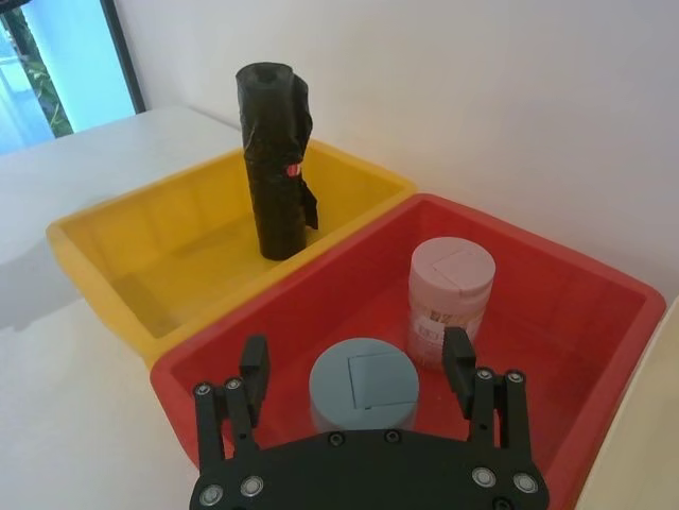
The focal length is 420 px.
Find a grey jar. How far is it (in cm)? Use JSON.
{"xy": [363, 380], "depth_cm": 18.3}
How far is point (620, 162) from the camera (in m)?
0.295
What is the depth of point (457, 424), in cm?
25.1
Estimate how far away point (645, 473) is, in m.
0.230
